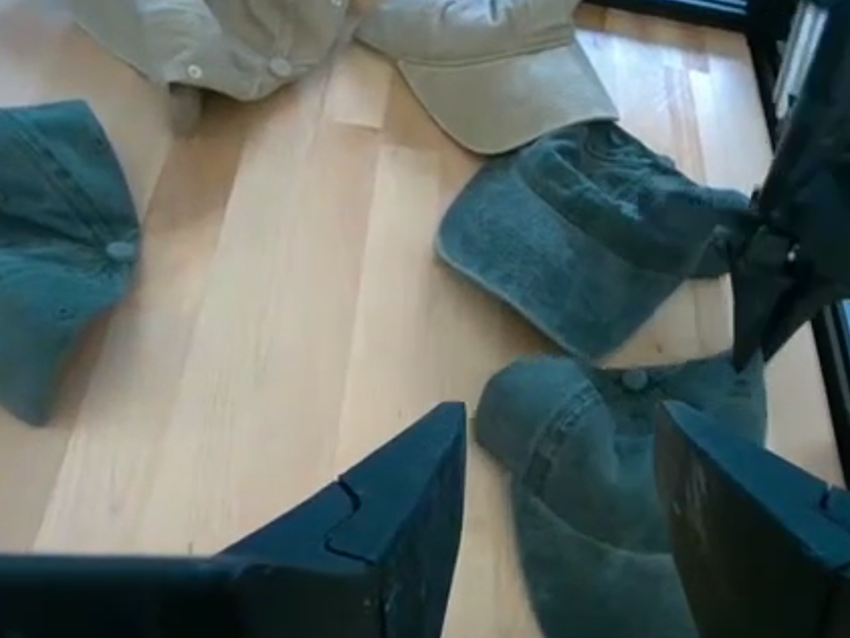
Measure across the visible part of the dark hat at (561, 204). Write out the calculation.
Physical size ≈ 15.8 cm
Opposite edges: (499, 158), (674, 287)
Apparent size = √((674 - 499)² + (287 - 158)²) = 217 px
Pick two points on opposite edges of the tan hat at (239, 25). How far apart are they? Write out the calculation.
Physical size ≈ 18.9 cm
Opposite edges: (81, 25), (342, 25)
Apparent size = 342 - 81 = 261 px
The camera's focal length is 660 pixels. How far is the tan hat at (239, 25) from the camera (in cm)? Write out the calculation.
Distance from the camera = focal length · physical size / apparent size = 660 · 18.9 / 261 = 47.8 cm
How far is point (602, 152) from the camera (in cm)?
50.3
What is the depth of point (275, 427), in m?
0.38
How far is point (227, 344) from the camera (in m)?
0.40
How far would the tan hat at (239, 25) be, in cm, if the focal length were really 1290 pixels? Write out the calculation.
Distance from the camera = focal length · physical size / apparent size = 1290 · 18.9 / 261 = 93.4 cm
